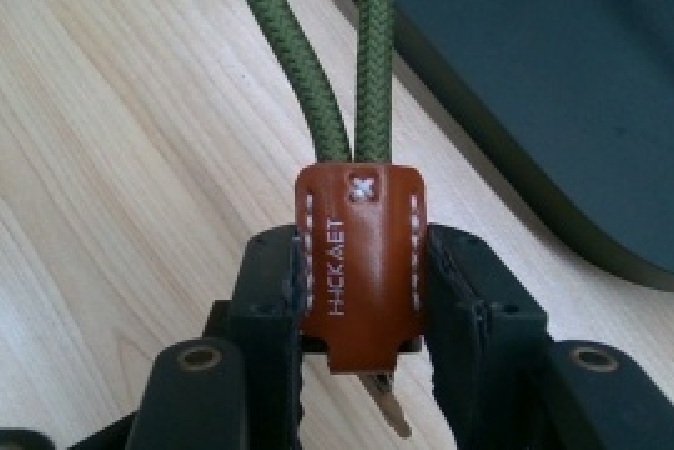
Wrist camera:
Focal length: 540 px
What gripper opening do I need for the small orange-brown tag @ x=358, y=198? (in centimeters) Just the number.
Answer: 2.0
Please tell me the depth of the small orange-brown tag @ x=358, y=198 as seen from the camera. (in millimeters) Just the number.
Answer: 93
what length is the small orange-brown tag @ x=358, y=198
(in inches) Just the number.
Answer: 1.4
